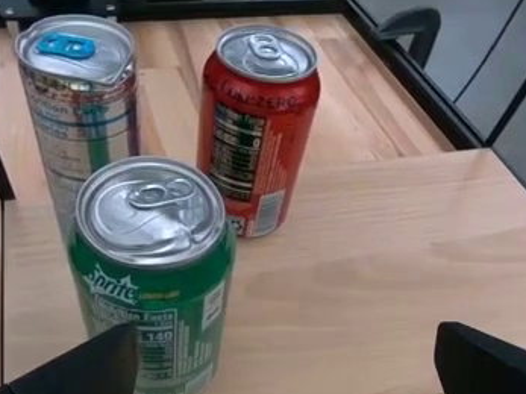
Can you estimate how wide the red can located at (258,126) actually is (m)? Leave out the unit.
0.060
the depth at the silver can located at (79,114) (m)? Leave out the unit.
0.223
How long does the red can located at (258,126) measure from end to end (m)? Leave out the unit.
0.129
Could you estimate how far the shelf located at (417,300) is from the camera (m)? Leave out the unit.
0.326
